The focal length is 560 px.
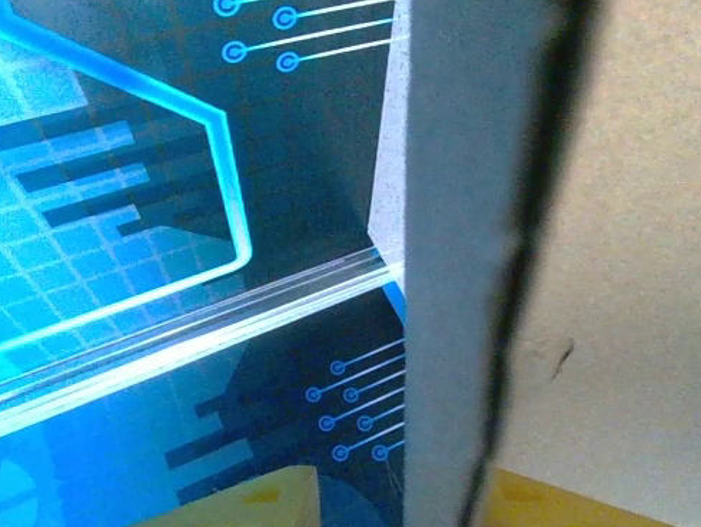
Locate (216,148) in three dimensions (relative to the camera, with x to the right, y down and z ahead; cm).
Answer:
(-10.9, -9.4, 47.1)

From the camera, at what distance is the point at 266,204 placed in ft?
1.822

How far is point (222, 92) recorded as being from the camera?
428 millimetres

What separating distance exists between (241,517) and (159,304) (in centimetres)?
57.1

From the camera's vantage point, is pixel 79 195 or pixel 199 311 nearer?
pixel 79 195

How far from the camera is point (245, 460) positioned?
0.598 m

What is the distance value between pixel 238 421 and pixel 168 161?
303 millimetres

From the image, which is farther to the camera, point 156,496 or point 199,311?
point 199,311

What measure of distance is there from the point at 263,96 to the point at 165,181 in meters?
0.110

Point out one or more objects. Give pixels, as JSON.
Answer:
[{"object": "paper box", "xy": [694, 224]}]

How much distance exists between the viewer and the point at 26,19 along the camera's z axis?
13.14 inches

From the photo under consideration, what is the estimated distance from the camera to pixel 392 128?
50.9cm

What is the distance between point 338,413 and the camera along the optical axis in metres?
0.631

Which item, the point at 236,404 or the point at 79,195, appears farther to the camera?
the point at 236,404

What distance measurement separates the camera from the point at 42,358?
0.597m

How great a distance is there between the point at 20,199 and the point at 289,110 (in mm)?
215

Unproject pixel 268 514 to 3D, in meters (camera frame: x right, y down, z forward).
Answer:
(-0.011, 0.033, 0.072)

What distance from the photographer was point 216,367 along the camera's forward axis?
65.4cm
